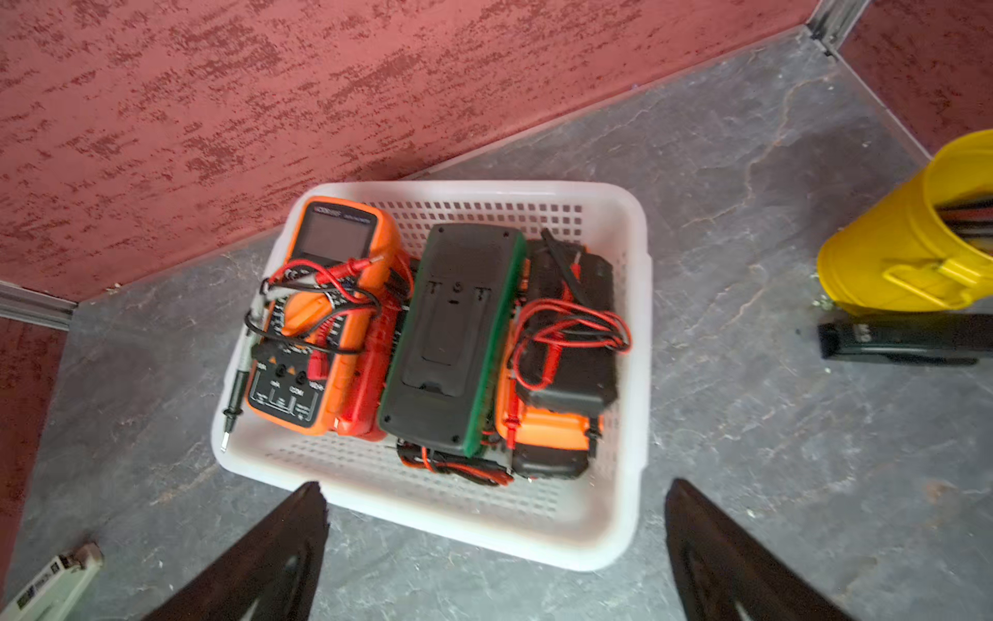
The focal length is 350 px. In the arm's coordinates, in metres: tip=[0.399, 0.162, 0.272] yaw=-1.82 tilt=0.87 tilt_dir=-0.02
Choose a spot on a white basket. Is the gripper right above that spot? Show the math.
White basket: at (567, 525)
Spot straight below the gripper: (556, 469)
Gap right in the picture ≈ 0.007 m
Gap up in the picture ≈ -0.032 m
Picture right, in the arm's axes = (cos(yaw), sin(yaw)) = (cos(-1.82), sin(-1.82)) = (-0.247, -0.969)
Picture up, in the arm's axes = (-sin(yaw), cos(yaw)) = (0.969, -0.247)
Move = gap right * picture right + gap up * picture up = 0.007 * (-0.247, -0.969) + (-0.032) * (0.969, -0.247) = (-0.033, 0.001) m
Target = tip + move = (0.399, 0.162) + (-0.033, 0.001) = (0.366, 0.163) m
Distance to move = sqrt((-0.033)^2 + 0.001^2) = 0.033 m
Lined up (within 0.02 m)? 0.033 >= 0.02, so no
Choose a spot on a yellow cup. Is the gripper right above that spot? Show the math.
Yellow cup: at (894, 262)
Spot straight below the gripper: (556, 469)
Gap right in the picture ≈ 0.252 m
Gap up in the picture ≈ 0.132 m
Picture right, in the arm's axes = (cos(yaw), sin(yaw)) = (cos(-1.82), sin(-1.82)) = (-0.247, -0.969)
Picture up, in the arm's axes = (-sin(yaw), cos(yaw)) = (0.969, -0.247)
Move = gap right * picture right + gap up * picture up = 0.252 * (-0.247, -0.969) + 0.132 * (0.969, -0.247) = (0.066, -0.277) m
Target = tip + move = (0.399, 0.162) + (0.066, -0.277) = (0.465, -0.115) m
Distance to move = sqrt(0.066^2 + (-0.277)^2) = 0.285 m
Lined up (within 0.02 m)? 0.285 >= 0.02, so no
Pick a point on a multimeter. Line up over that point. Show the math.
Multimeter: at (343, 229)
Spot straight below the gripper: (556, 469)
Gap right in the picture ≈ -0.152 m
Gap up in the picture ≈ 0.166 m
Picture right, in the arm's axes = (cos(yaw), sin(yaw)) = (cos(-1.82), sin(-1.82)) = (-0.247, -0.969)
Picture up, in the arm's axes = (-sin(yaw), cos(yaw)) = (0.969, -0.247)
Move = gap right * picture right + gap up * picture up = -0.152 * (-0.247, -0.969) + 0.166 * (0.969, -0.247) = (0.198, 0.106) m
Target = tip + move = (0.399, 0.162) + (0.198, 0.106) = (0.597, 0.268) m
Distance to move = sqrt(0.198^2 + 0.106^2) = 0.225 m
Already lined up (within 0.02 m)? 0.225 >= 0.02, so no
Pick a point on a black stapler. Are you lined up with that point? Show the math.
Black stapler: at (853, 343)
Spot straight below the gripper: (556, 469)
Gap right in the picture ≈ 0.239 m
Gap up in the picture ≈ 0.089 m
Picture right, in the arm's axes = (cos(yaw), sin(yaw)) = (cos(-1.82), sin(-1.82)) = (-0.247, -0.969)
Picture up, in the arm's axes = (-sin(yaw), cos(yaw)) = (0.969, -0.247)
Move = gap right * picture right + gap up * picture up = 0.239 * (-0.247, -0.969) + 0.089 * (0.969, -0.247) = (0.027, -0.254) m
Target = tip + move = (0.399, 0.162) + (0.027, -0.254) = (0.426, -0.092) m
Distance to move = sqrt(0.027^2 + (-0.254)^2) = 0.255 m
Lined up (within 0.02 m)? 0.255 >= 0.02, so no
